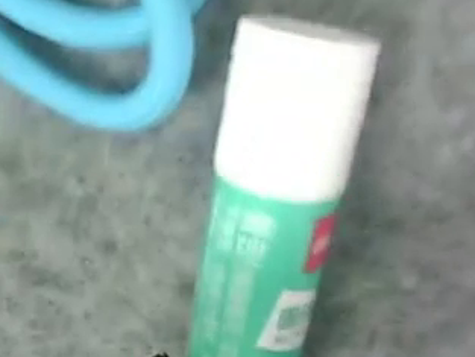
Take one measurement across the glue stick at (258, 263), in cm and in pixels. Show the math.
True size ≈ 2.0 cm
Edges: (202, 251), (319, 277)
Size in pixels = sqrt((319 - 202)^2 + (277 - 251)^2) = 120 px
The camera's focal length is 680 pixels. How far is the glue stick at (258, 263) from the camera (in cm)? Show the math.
Depth = focal length * true size / size in pixels = 680 * 2.0 / 120 = 11.3 cm
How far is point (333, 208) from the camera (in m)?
0.105
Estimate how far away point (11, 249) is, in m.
0.126
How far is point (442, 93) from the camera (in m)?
0.110
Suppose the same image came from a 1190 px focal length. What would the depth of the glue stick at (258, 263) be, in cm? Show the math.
Depth = focal length * true size / size in pixels = 1190 * 2.0 / 120 = 19.8 cm
